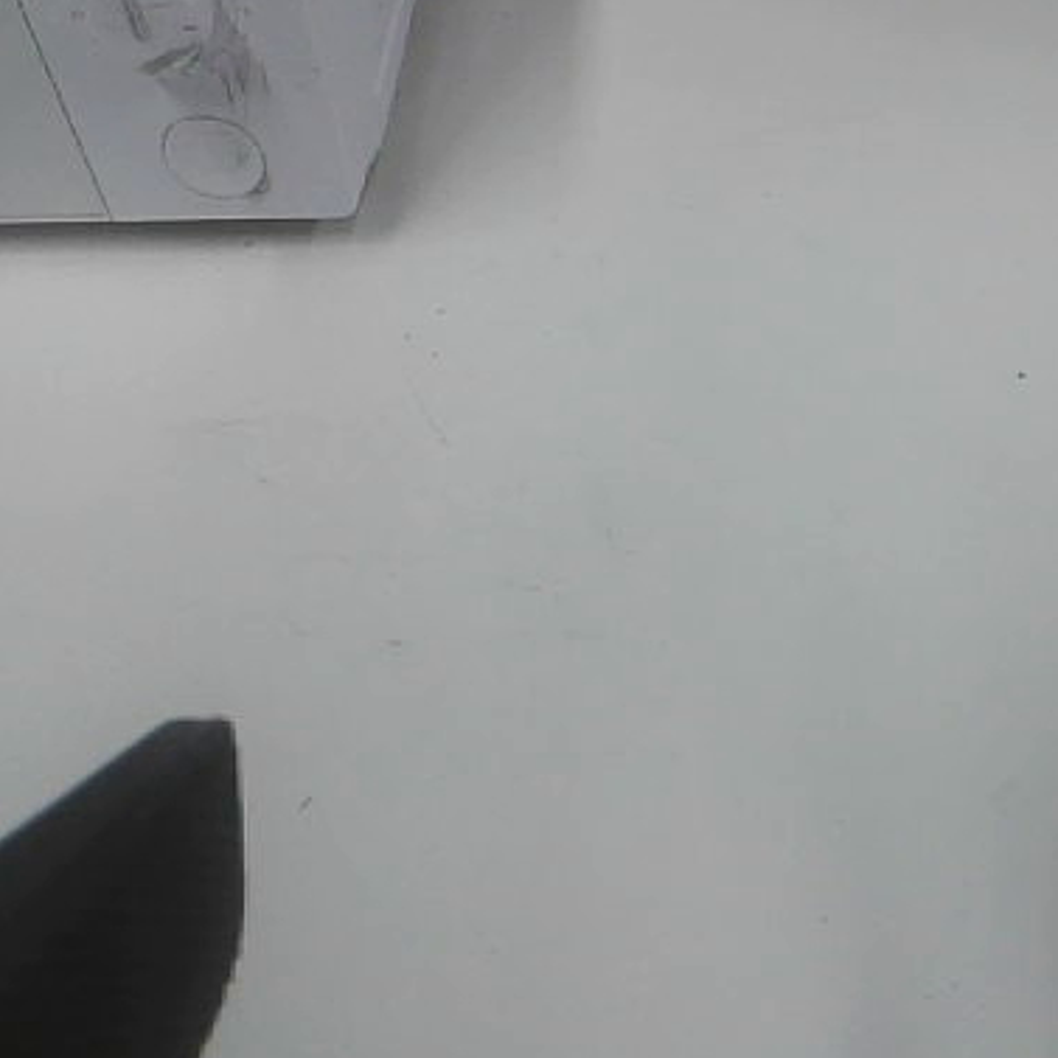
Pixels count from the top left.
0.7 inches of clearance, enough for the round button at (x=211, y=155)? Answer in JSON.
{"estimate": false}
